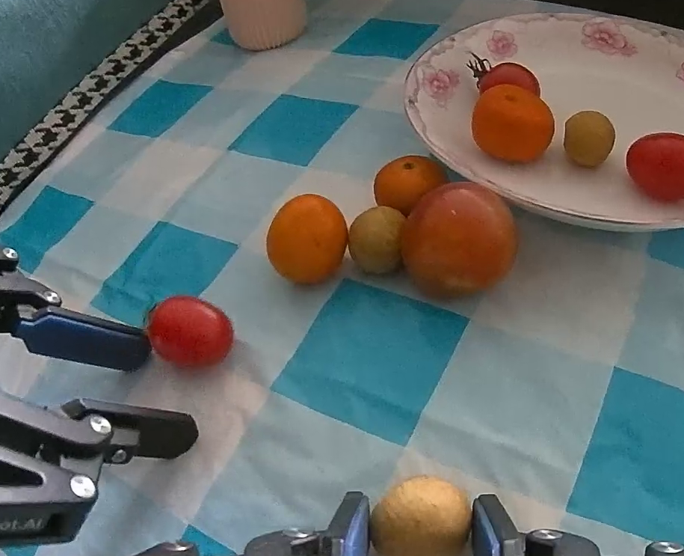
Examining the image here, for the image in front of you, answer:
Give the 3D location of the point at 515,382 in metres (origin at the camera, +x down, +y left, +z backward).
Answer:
(0.035, -0.060, -0.182)

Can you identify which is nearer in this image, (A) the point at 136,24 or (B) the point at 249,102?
(B) the point at 249,102

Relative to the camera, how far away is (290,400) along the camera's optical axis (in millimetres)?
196

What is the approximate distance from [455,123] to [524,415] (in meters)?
0.15

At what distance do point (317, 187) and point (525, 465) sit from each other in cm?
16.4

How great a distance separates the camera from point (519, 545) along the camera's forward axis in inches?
3.69

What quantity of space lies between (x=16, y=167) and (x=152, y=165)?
0.330 feet

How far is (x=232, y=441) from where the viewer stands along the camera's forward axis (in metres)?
0.19

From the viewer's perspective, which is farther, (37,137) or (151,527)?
(37,137)

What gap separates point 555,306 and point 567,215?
1.45 inches

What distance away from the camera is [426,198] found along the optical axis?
0.20 metres

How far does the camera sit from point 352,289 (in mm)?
223

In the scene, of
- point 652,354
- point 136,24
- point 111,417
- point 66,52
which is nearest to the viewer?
point 111,417

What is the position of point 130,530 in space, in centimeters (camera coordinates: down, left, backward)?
(8.6, 7.9, -17.6)

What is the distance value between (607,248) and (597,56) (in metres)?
0.14

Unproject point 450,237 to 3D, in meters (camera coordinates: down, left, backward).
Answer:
(-0.014, -0.037, -0.190)

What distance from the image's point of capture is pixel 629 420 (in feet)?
0.54

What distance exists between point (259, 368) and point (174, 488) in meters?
0.06

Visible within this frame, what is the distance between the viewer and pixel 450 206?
0.19 m

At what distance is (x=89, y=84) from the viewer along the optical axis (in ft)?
1.13

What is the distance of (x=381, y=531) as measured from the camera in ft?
0.42

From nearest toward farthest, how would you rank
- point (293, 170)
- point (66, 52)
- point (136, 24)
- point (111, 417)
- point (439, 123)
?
point (111, 417)
point (439, 123)
point (293, 170)
point (66, 52)
point (136, 24)

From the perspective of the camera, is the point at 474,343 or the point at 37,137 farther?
the point at 37,137
